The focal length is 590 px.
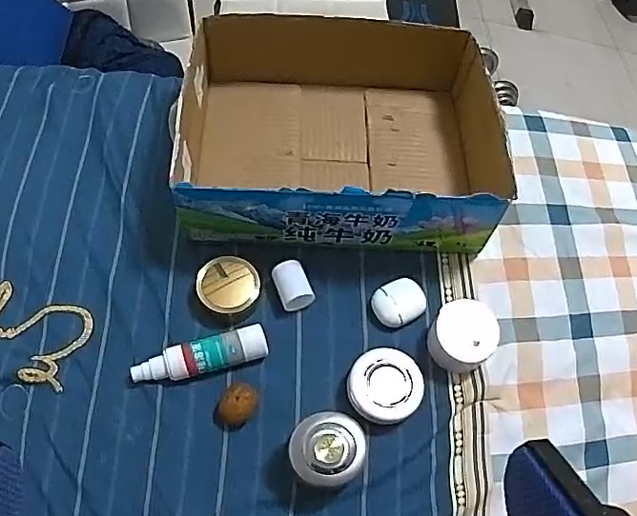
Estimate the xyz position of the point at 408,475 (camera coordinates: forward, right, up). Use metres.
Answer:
(0.533, 0.089, -0.209)

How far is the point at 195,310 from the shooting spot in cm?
59.3

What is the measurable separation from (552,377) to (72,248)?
0.546 m

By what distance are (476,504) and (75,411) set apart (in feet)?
1.332

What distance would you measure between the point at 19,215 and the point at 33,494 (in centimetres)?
32.3

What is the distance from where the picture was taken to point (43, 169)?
0.652 meters

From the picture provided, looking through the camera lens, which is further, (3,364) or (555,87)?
(555,87)

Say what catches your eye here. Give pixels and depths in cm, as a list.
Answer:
- small white cap-shaped bottle (293, 285): 58.9 cm
- cardboard milk box (340, 206): 54.8 cm
- gold-lidded tin (228, 285): 58.1 cm
- white oval case (398, 304): 59.5 cm
- white round jar (462, 337): 56.7 cm
- spray bottle (199, 354): 54.5 cm

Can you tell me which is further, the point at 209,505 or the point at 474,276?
the point at 474,276

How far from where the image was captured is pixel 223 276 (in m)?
0.584

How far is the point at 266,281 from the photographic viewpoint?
614 millimetres

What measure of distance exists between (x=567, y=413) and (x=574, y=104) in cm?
144.7

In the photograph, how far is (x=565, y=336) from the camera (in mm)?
611

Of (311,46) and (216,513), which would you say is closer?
(216,513)

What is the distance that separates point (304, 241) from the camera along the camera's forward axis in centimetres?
62.0

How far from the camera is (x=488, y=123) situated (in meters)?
0.607

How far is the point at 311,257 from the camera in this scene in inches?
24.84

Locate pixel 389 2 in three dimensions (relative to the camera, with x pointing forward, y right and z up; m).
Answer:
(1.638, 0.224, 0.769)
